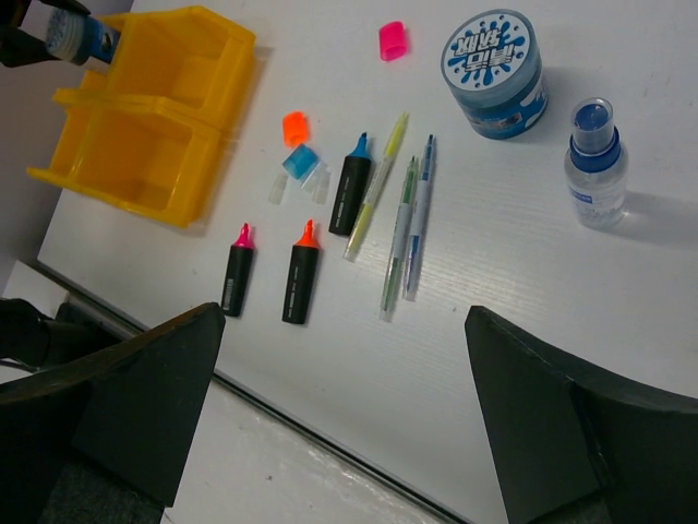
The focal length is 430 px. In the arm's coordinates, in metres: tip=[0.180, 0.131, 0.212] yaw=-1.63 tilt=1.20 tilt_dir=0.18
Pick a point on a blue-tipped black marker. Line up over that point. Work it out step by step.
Blue-tipped black marker: at (357, 163)
Where the gripper would land: (491, 346)
Error right in the picture ≈ -0.104 m
Error up in the picture ≈ 0.166 m
Picture right, in the arm's axes = (cos(yaw), sin(yaw)) = (cos(-1.63), sin(-1.63)) = (-0.059, -0.998)
Picture up, in the arm's axes = (-sin(yaw), cos(yaw)) = (0.998, -0.059)
Move = error right × picture right + error up × picture up = -0.104 × (-0.059, -0.998) + 0.166 × (0.998, -0.059) = (0.172, 0.094) m
New position = tip + move = (0.180, 0.131) + (0.172, 0.094) = (0.352, 0.225) m
Distance to move = √(0.172² + 0.094²) = 0.196 m
Lined up before moving (within 0.02 m)? 0.196 ≥ 0.02, so no
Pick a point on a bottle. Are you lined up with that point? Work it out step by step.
Bottle: at (597, 153)
Where the gripper would land: (491, 346)
Error right in the picture ≈ 0.084 m
Error up in the picture ≈ 0.083 m
Picture right, in the arm's axes = (cos(yaw), sin(yaw)) = (cos(-1.63), sin(-1.63)) = (-0.059, -0.998)
Picture up, in the arm's axes = (-sin(yaw), cos(yaw)) = (0.998, -0.059)
Move = error right × picture right + error up × picture up = 0.084 × (-0.059, -0.998) + 0.083 × (0.998, -0.059) = (0.078, -0.089) m
New position = tip + move = (0.180, 0.131) + (0.078, -0.089) = (0.258, 0.042) m
Distance to move = √(0.078² + (-0.089)²) = 0.118 m
Lined up (within 0.02 m)? 0.118 ≥ 0.02, so no
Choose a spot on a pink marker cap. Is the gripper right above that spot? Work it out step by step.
Pink marker cap: at (390, 35)
Where the gripper would land: (491, 346)
Error right in the picture ≈ -0.068 m
Error up in the picture ≈ 0.293 m
Picture right, in the arm's axes = (cos(yaw), sin(yaw)) = (cos(-1.63), sin(-1.63)) = (-0.059, -0.998)
Picture up, in the arm's axes = (-sin(yaw), cos(yaw)) = (0.998, -0.059)
Move = error right × picture right + error up × picture up = -0.068 × (-0.059, -0.998) + 0.293 × (0.998, -0.059) = (0.296, 0.051) m
New position = tip + move = (0.180, 0.131) + (0.296, 0.051) = (0.476, 0.182) m
Distance to move = √(0.296² + 0.051²) = 0.300 m
Lined up (within 0.02 m)? 0.300 ≥ 0.02, so no
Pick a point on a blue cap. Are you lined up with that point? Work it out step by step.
Blue cap: at (303, 161)
Where the gripper would land: (491, 346)
Error right in the picture ≈ -0.171 m
Error up in the picture ≈ 0.189 m
Picture right, in the arm's axes = (cos(yaw), sin(yaw)) = (cos(-1.63), sin(-1.63)) = (-0.059, -0.998)
Picture up, in the arm's axes = (-sin(yaw), cos(yaw)) = (0.998, -0.059)
Move = error right × picture right + error up × picture up = -0.171 × (-0.059, -0.998) + 0.189 × (0.998, -0.059) = (0.199, 0.160) m
New position = tip + move = (0.180, 0.131) + (0.199, 0.160) = (0.379, 0.291) m
Distance to move = √(0.199² + 0.160²) = 0.255 m
Lined up (within 0.02 m)? 0.255 ≥ 0.02, so no
